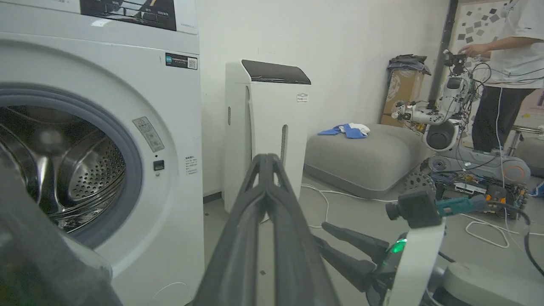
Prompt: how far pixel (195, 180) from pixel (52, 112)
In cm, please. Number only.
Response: 29.1

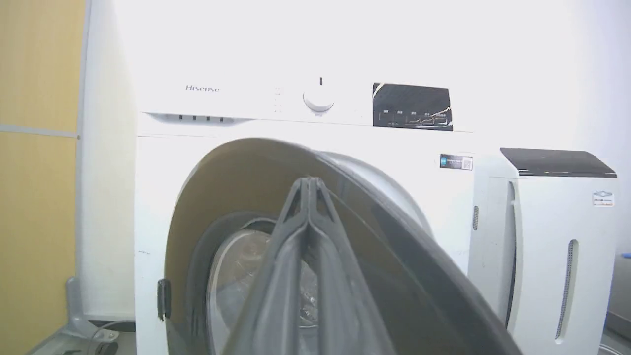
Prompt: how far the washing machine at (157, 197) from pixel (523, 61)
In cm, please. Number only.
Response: 132.5

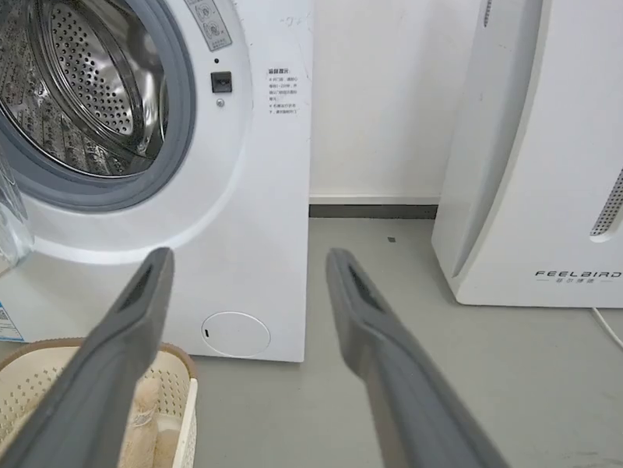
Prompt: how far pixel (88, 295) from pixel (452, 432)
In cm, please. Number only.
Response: 63.3

